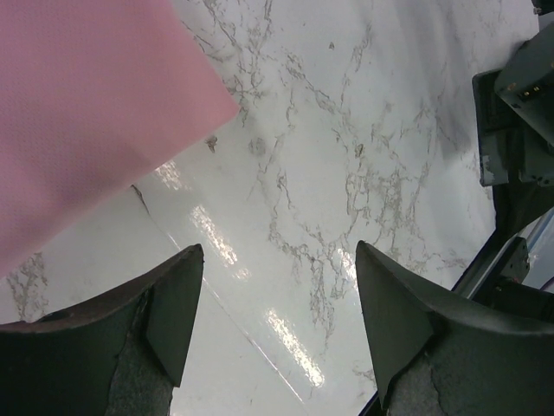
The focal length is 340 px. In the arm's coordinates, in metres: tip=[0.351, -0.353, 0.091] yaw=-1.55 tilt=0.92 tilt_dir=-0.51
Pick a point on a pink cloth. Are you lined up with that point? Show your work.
Pink cloth: pixel (108, 90)
Where the gripper would land if it went straight down: (211, 226)
Offset right in the image ≈ -0.058 m
Offset up in the image ≈ 0.071 m
Image right, in the arm's axes = (cos(yaw), sin(yaw)) = (cos(-1.55), sin(-1.55)) = (0.021, -1.000)
Image up, in the arm's axes = (-sin(yaw), cos(yaw)) = (1.000, 0.021)
Move = offset right × image right + offset up × image up = -0.058 × (0.021, -1.000) + 0.071 × (1.000, 0.021) = (0.070, 0.059) m
New position = tip + move = (0.351, -0.353) + (0.070, 0.059) = (0.421, -0.294) m
Distance to move = √(0.070² + 0.059²) = 0.092 m
Lined up (within 0.02 m)? 0.092 ≥ 0.02, so no
